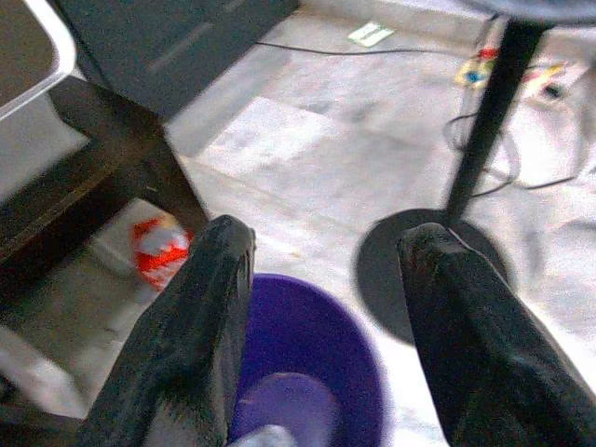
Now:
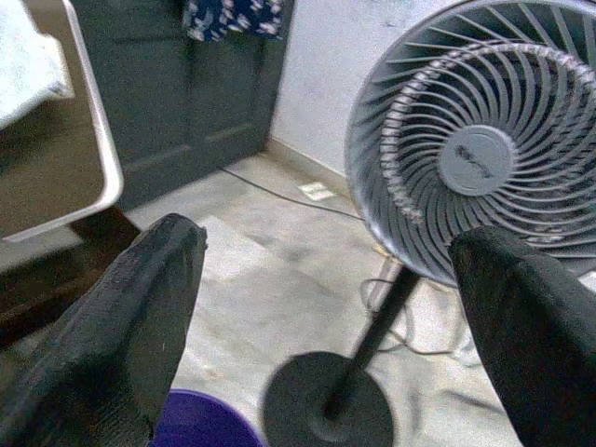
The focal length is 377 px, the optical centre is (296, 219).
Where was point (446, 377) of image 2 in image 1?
[569, 207]
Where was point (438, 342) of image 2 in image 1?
[553, 170]
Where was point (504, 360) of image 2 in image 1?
on the gripper
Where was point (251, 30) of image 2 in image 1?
out of view
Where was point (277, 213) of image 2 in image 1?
[328, 74]
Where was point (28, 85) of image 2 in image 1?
out of view
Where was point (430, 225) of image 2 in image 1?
out of view
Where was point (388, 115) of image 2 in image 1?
out of view
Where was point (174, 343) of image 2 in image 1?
on the gripper
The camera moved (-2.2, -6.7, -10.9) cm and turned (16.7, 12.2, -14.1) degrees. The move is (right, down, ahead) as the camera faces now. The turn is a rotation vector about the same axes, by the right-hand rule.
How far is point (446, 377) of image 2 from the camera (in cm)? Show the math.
Match in image 1: (569, 207)
Lens distortion: small
Without the rotation = (569, 207) rotated by (-16.7, -12.2, 14.1) degrees = (455, 368)
Parallax in x = 455 − 446 = 9 px, too small to triangulate
Depth ≈ 91.9 cm
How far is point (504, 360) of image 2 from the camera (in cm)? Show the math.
Match in image 1: it moves with the camera, so can't triangulate
Depth ≈ 7.7 cm
